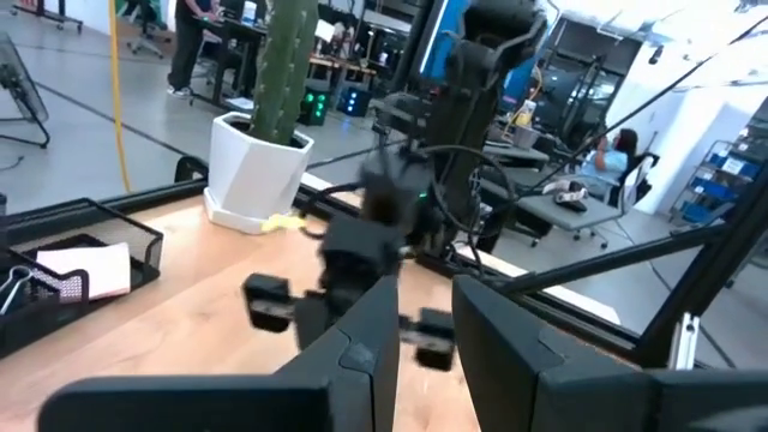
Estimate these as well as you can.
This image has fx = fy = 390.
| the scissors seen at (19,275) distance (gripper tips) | 0.366 m |
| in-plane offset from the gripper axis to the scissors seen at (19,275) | left 0.306 m, down 0.092 m |
